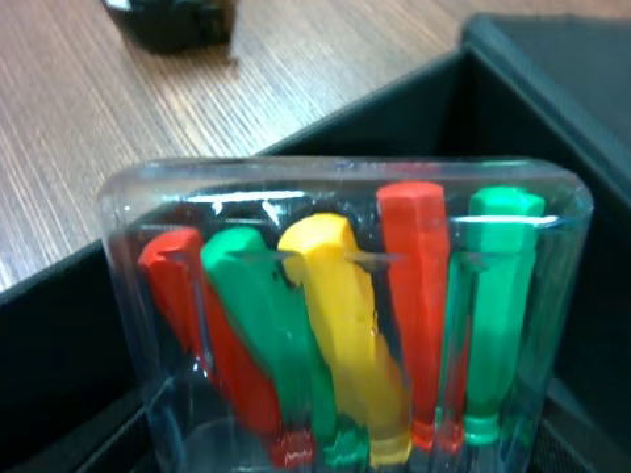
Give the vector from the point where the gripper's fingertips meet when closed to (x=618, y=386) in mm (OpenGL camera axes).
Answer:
(76, -6, -15)

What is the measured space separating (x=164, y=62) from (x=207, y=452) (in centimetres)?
19.1

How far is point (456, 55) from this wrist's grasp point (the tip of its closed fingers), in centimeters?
8.0

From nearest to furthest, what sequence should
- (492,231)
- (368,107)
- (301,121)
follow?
1. (492,231)
2. (368,107)
3. (301,121)

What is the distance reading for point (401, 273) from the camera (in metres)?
0.063

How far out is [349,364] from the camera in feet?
0.219

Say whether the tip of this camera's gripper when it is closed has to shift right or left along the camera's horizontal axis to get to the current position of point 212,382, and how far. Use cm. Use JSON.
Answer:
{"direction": "left", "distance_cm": 2.2}

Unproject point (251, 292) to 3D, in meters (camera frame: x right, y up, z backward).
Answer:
(-0.009, -0.008, -0.064)

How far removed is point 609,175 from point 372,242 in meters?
0.055

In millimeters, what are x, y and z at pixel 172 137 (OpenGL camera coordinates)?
(-63, 44, -193)

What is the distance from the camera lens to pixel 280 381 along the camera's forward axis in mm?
69

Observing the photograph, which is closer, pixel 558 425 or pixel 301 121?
pixel 558 425

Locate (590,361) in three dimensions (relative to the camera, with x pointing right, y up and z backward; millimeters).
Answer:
(78, -35, -115)

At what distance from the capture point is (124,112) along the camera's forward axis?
20.0 cm

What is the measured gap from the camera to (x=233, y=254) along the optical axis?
0.063 metres

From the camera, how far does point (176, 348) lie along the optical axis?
0.226 ft

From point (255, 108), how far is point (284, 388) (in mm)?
152

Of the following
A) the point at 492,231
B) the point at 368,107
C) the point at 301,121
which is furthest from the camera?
the point at 301,121

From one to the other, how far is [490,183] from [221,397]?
0.055m

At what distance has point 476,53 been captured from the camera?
0.094 m

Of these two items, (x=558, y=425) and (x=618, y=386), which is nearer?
(x=558, y=425)

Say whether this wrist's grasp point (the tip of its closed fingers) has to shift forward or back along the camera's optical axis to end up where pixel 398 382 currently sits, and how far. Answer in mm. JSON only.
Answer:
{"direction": "back", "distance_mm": 28}

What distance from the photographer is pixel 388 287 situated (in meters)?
0.063

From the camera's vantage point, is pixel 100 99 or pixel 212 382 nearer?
pixel 212 382

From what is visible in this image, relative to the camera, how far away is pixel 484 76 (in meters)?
0.095

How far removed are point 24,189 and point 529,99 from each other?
0.649ft

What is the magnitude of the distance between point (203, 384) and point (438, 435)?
0.040m
